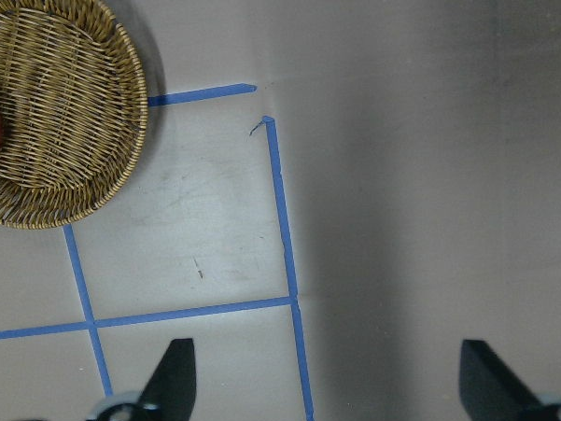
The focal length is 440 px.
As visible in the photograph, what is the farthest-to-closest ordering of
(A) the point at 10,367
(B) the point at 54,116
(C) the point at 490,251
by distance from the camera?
(A) the point at 10,367
(C) the point at 490,251
(B) the point at 54,116

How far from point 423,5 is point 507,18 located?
3.30 inches

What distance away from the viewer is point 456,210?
1.541ft

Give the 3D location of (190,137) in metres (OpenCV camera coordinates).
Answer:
(-0.093, -0.076, 0.454)

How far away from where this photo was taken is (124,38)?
39.4 centimetres

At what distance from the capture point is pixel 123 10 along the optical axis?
1.388 feet

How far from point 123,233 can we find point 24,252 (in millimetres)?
114

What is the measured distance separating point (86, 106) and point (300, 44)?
0.736 ft

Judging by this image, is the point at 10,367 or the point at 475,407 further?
the point at 10,367

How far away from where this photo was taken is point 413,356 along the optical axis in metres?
0.514

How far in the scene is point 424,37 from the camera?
42.4cm

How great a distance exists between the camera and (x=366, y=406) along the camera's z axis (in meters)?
0.532

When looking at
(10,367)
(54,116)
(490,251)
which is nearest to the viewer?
(54,116)

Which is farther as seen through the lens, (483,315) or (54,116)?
(483,315)

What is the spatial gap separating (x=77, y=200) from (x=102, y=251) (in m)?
0.067

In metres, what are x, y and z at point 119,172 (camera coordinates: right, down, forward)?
(-0.160, -0.038, 0.435)

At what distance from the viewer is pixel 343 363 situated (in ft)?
1.697

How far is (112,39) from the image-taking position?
0.410m

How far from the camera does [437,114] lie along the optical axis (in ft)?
1.454

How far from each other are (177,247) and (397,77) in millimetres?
294

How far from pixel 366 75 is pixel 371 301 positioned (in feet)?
0.818

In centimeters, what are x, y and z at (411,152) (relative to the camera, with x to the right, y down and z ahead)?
(13.7, -6.1, 45.4)

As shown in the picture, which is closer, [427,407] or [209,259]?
[209,259]
